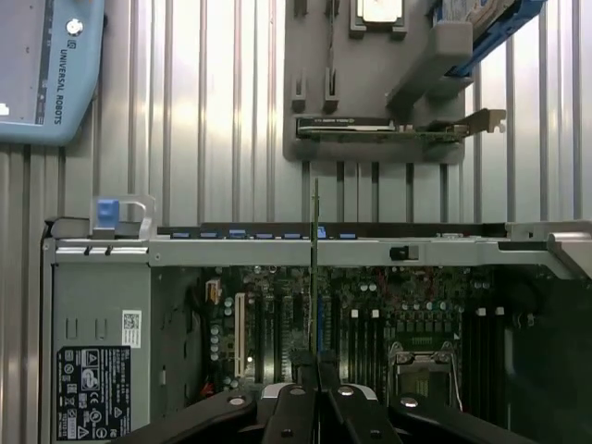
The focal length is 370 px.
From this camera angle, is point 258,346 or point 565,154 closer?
point 258,346

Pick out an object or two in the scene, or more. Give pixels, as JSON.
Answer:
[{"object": "ram", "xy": [316, 269]}]

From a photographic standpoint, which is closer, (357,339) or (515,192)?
(357,339)

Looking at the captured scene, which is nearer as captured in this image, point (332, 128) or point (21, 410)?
point (332, 128)

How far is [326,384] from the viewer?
0.349 feet

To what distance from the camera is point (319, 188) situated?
0.414 meters

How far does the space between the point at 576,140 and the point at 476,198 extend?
14.0 cm

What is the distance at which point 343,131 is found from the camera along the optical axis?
13.30 inches

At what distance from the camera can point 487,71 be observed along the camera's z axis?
423 mm

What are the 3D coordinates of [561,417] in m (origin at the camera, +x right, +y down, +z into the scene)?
(0.230, 0.166, 0.313)

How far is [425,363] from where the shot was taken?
38.9 centimetres

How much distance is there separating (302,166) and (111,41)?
0.261m

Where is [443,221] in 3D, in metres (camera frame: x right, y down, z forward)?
(0.170, -0.005, 0.416)

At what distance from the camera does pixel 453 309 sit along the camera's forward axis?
0.395 m

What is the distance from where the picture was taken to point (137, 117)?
41.2 cm

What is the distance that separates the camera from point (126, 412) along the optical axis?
24.5 centimetres

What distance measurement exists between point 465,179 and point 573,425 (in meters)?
0.251

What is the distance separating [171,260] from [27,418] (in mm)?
333
